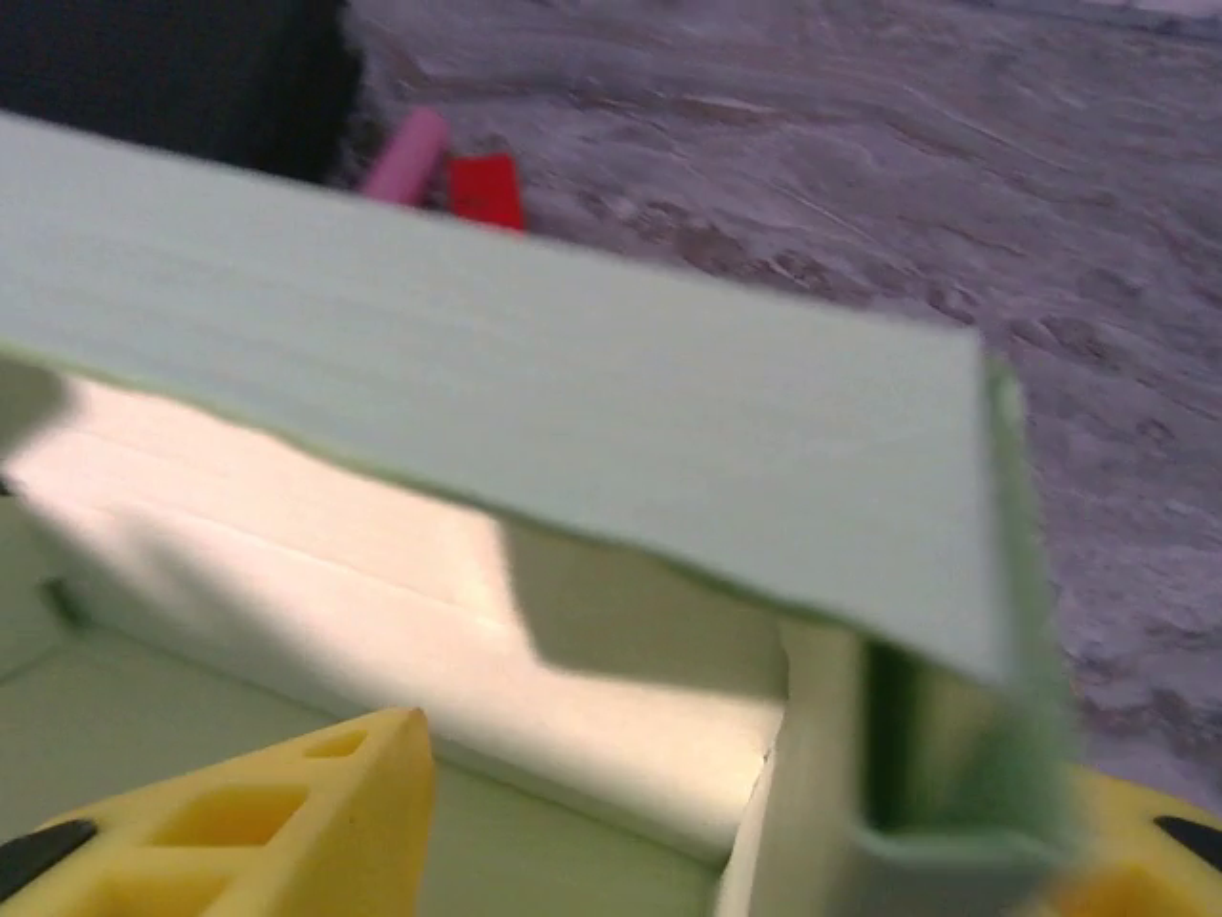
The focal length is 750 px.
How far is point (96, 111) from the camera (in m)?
0.294
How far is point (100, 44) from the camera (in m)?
0.308
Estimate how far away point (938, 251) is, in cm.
36.7
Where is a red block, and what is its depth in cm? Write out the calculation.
Position in the image: (485, 195)
Endpoints: (449, 192), (518, 192)
Size in the image = 518 - 449 = 69 px
True size: about 3.0 cm
Distance = focal length * true size / size in the image = 750 * 3.0 / 69 = 32.6 cm
